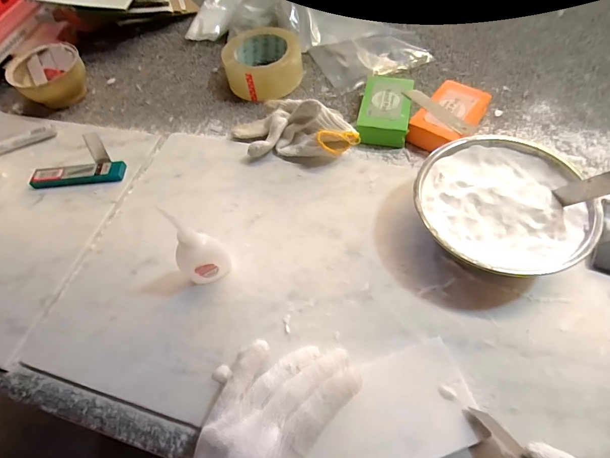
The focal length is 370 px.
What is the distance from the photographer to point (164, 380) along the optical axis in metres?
0.312

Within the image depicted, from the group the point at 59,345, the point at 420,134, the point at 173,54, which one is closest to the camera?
the point at 59,345

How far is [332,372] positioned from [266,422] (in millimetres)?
57

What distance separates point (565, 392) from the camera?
0.282m

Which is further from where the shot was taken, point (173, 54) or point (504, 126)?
point (173, 54)

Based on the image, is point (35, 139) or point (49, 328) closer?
point (49, 328)

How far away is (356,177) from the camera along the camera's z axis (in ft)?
1.358

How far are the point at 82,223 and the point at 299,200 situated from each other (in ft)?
0.808

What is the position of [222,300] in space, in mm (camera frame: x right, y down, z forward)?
(-78, 68, 347)

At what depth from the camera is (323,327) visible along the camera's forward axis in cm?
32.6

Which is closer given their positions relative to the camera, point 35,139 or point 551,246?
point 551,246

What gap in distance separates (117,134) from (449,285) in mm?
445

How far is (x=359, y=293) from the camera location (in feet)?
1.105

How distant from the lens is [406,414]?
0.275 m

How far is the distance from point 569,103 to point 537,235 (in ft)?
0.877

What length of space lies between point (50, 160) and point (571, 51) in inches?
28.60

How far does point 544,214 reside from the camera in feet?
1.049

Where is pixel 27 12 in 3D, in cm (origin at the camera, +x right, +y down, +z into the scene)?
(-45.4, -35.4, 60.1)

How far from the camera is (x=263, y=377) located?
28.1 cm

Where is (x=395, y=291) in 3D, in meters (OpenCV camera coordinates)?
(0.083, 0.057, 0.336)

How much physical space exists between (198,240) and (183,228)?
1.9 cm

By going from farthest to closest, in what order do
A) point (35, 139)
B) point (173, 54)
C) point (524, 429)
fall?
point (173, 54) → point (35, 139) → point (524, 429)

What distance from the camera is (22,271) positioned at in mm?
386
